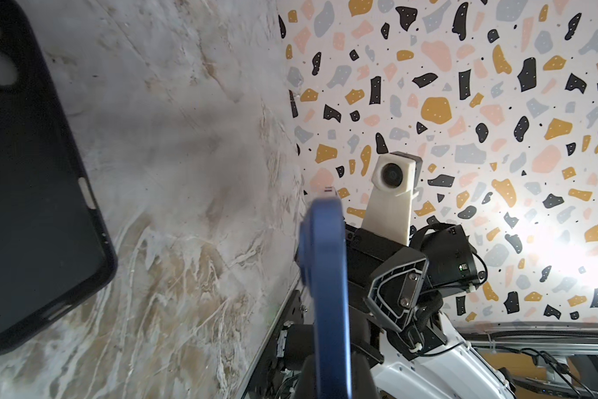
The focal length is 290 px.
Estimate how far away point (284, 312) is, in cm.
48.1
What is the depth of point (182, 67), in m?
0.275
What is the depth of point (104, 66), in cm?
19.9
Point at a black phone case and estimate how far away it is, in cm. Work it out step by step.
Pixel: (21, 255)
Endpoints: (22, 11), (22, 343)
Apparent span = 343 - 11 = 332 px
Physical span: about 15.8 cm
Distance from the camera = focal length * physical span / apparent span = 290 * 15.8 / 332 = 13.8 cm
